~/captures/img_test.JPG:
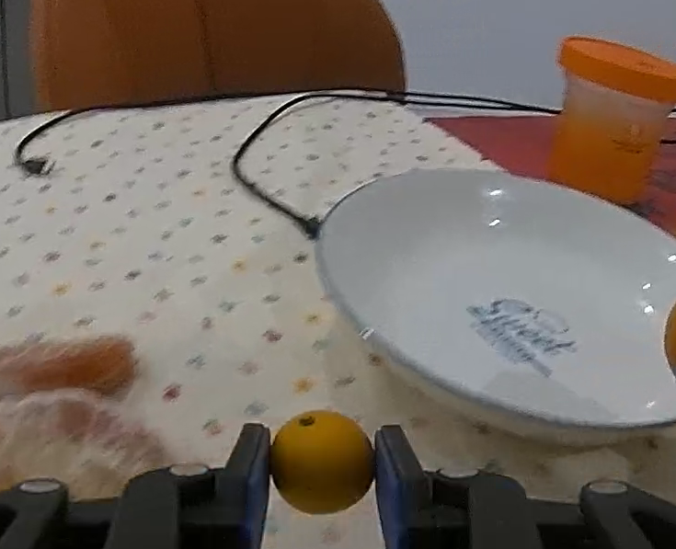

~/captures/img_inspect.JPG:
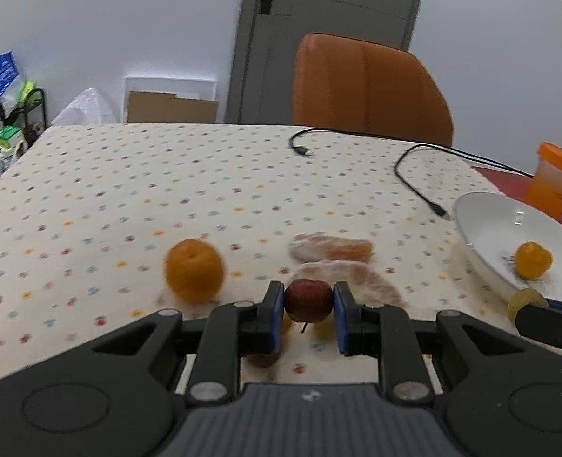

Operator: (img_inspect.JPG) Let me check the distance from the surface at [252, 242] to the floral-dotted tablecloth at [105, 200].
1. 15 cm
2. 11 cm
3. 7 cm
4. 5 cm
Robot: 1
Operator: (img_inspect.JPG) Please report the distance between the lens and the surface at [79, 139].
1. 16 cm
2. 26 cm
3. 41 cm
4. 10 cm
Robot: 3
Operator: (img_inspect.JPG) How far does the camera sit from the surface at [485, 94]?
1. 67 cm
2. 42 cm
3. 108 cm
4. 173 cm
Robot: 3
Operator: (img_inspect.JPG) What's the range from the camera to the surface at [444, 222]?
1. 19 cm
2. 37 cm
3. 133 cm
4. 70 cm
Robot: 2
